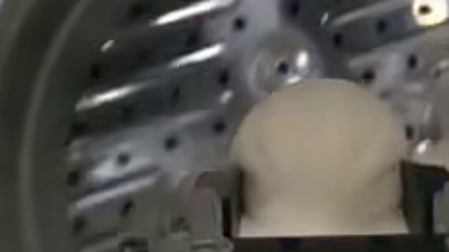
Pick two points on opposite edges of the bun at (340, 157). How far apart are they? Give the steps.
True span ≈ 6.1 cm
Opposite edges: (234, 157), (405, 157)
Span in pixels = 405 - 234 = 171 px
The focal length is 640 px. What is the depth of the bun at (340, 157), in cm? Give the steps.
Depth = focal length * true span / span in pixels = 640 * 6.1 / 171 = 22.8 cm
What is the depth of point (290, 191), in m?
0.219
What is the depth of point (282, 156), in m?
0.223
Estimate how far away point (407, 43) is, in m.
0.342
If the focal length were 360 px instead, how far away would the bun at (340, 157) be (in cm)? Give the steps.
Depth = focal length * true span / span in pixels = 360 * 6.1 / 171 = 12.8 cm
